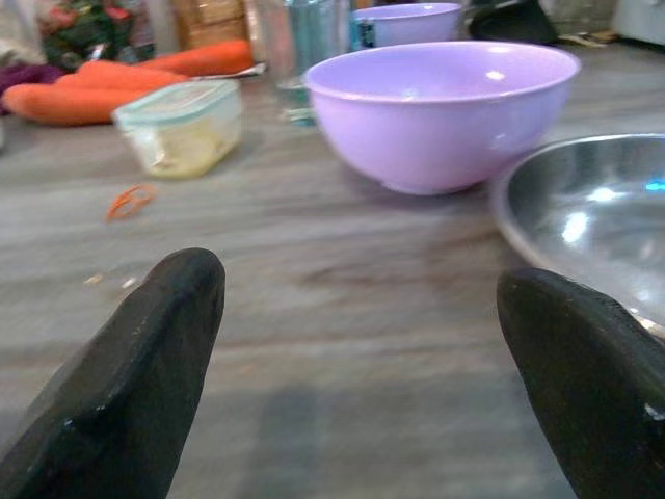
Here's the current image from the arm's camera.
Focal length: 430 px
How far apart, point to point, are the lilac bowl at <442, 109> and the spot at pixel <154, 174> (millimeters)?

205 mm

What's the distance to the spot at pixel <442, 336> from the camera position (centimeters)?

15.1 cm

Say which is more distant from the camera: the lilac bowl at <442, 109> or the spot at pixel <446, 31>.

the spot at pixel <446, 31>

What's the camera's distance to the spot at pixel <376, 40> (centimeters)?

44.9 cm

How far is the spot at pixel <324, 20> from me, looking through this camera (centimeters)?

33.6 cm

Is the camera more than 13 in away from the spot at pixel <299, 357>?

no

